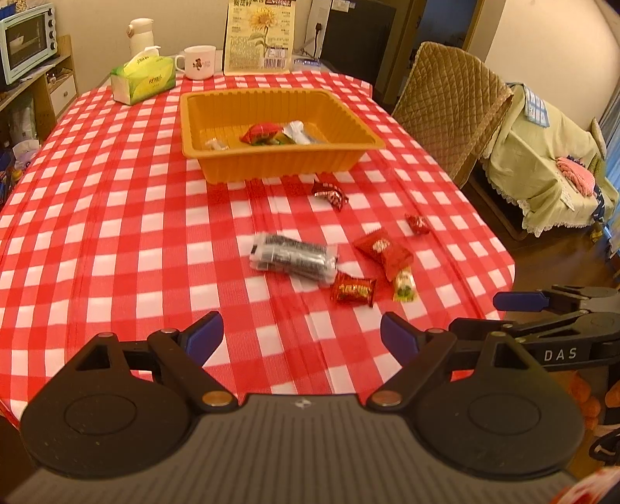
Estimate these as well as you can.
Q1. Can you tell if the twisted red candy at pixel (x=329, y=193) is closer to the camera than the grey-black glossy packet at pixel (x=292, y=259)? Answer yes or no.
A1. no

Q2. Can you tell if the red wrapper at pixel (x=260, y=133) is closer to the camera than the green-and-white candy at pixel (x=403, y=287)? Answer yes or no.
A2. no

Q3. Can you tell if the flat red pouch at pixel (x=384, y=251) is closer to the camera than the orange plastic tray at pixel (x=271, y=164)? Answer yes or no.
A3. yes

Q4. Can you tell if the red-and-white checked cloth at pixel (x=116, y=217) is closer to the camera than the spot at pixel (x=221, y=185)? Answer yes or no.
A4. yes

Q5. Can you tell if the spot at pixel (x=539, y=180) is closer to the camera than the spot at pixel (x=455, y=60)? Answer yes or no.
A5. no

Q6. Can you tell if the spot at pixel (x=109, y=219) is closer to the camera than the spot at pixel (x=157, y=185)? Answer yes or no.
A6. yes

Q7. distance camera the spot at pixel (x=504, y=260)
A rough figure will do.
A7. The camera is 15 inches from the spot at pixel (x=504, y=260).

